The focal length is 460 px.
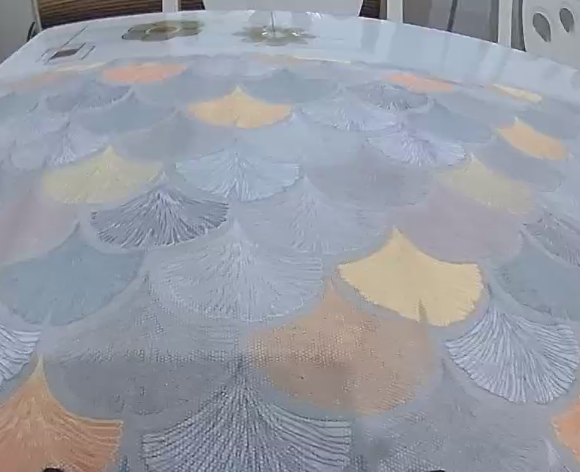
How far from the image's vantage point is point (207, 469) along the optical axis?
0.11 meters

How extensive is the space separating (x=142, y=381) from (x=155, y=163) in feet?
0.39

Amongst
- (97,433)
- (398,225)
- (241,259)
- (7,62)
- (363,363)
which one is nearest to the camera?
(97,433)

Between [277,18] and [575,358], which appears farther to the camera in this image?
[277,18]

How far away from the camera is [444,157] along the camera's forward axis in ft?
0.79

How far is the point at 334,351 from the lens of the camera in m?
0.14

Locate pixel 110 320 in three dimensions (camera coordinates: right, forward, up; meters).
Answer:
(-0.058, 0.141, -0.026)

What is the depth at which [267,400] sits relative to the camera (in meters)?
0.12

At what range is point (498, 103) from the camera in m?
0.32

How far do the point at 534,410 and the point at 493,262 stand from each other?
68 millimetres

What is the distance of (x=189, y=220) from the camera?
182mm

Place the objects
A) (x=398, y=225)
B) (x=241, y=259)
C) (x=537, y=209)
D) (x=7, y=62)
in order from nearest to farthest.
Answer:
(x=241, y=259), (x=398, y=225), (x=537, y=209), (x=7, y=62)

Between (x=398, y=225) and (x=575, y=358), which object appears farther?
(x=398, y=225)

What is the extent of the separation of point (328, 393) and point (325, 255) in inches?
2.30

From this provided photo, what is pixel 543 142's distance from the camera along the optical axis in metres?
0.28

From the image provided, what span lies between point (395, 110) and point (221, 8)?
492 mm

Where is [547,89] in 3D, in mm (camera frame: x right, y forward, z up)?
(274, 427, 171)

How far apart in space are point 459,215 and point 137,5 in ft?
5.57

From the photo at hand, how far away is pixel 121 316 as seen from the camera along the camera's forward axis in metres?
0.14

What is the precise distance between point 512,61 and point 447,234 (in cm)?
42.2

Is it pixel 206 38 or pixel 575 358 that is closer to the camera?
pixel 575 358

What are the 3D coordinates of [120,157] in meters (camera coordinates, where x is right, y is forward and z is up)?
(-0.081, 0.216, 0.041)

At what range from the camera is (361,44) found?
0.43 metres
